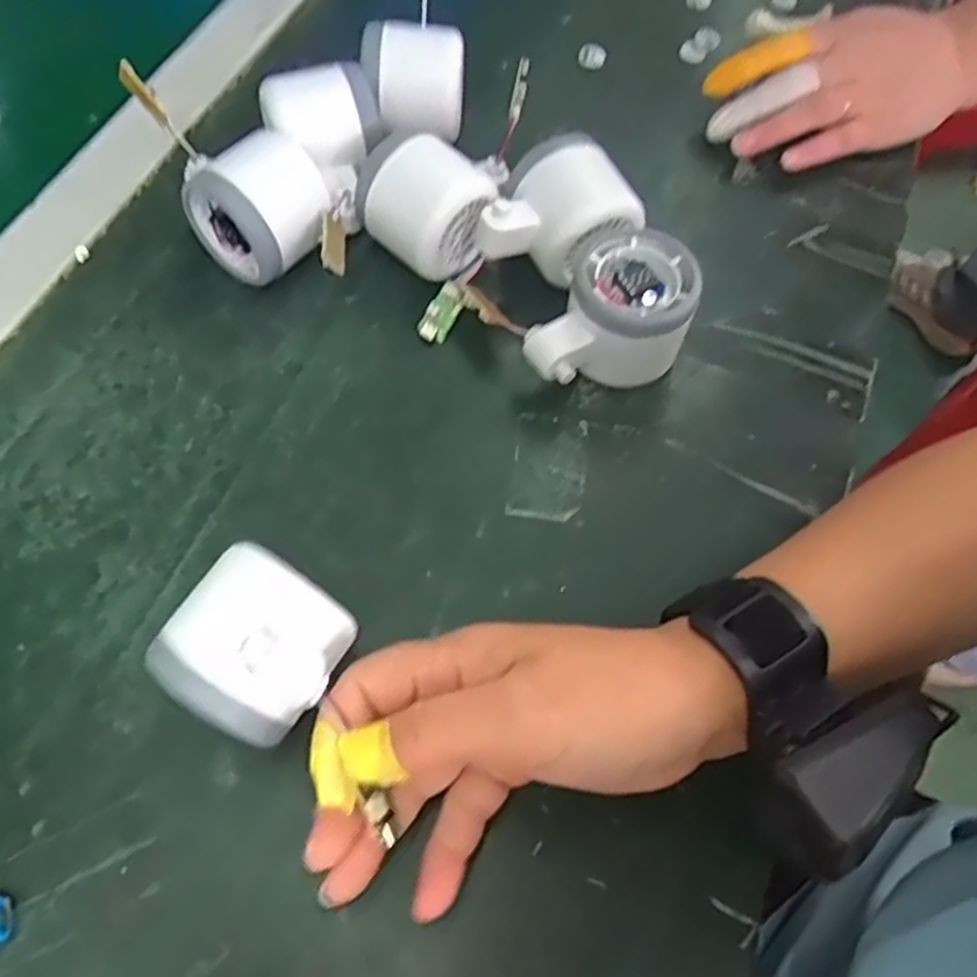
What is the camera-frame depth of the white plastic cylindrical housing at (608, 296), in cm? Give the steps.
Opposite edges: (526, 332), (687, 332)
Actual size across the view ≈ 7.7 cm
Apparent size = 687 − 526 = 161 px
Focal length ≈ 790 px
Depth = focal length × actual size ÷ apparent size = 790 × 7.7 ÷ 161 = 37.8 cm
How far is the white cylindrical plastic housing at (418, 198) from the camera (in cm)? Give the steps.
Opposite edges: (363, 163), (478, 255)
Actual size across the view ≈ 7.6 cm
Apparent size = √((478 − 363)² + (255 − 163)²) = 147 px
Depth = focal length × actual size ÷ apparent size = 790 × 7.6 ÷ 147 = 40.8 cm
